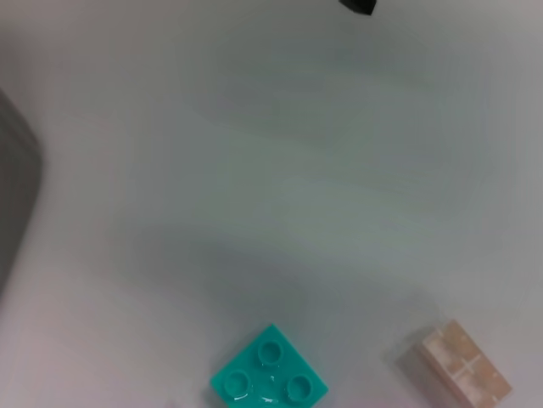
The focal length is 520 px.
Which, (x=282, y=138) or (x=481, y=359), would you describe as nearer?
(x=481, y=359)

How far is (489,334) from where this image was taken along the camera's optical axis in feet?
0.642

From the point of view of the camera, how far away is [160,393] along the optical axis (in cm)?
19.2

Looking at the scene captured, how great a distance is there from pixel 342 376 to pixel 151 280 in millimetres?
82

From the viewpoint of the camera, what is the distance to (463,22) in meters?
0.237

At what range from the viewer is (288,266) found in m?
0.205

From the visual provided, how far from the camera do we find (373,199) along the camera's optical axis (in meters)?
0.213

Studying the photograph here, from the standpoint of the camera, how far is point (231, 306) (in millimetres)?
201

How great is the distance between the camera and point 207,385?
0.193m

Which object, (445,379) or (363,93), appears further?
(363,93)

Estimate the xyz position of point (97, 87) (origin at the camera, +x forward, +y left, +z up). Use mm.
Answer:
(232, 75, 54)

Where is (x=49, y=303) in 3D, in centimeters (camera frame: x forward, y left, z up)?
(20.3, 8.4, -3.8)

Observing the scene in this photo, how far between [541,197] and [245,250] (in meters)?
0.122

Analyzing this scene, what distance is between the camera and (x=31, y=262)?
208mm

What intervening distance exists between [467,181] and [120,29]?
0.552ft

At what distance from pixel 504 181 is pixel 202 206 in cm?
12.4

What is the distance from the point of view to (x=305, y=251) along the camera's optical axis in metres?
0.207

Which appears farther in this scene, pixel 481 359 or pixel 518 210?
pixel 518 210

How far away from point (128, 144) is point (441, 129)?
0.134 metres

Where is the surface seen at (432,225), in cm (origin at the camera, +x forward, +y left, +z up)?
(20.9, -6.7, -0.7)

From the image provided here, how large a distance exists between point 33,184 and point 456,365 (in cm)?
17.2
